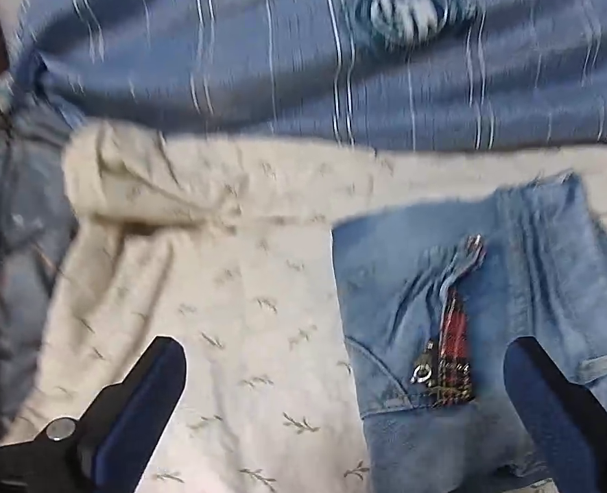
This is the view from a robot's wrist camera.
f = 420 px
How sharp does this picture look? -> Somewhat soft and blurry
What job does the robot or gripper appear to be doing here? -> Probably folding or sorting clothes
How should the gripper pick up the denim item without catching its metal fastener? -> Pinch a thick fold of the fabric away from the zip and lift it gently.
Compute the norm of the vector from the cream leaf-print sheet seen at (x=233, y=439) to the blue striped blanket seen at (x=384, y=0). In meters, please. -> 0.454 metres.
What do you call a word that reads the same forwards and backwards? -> It is called a palindrome.
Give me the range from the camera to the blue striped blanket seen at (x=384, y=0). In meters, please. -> 0.409 metres.
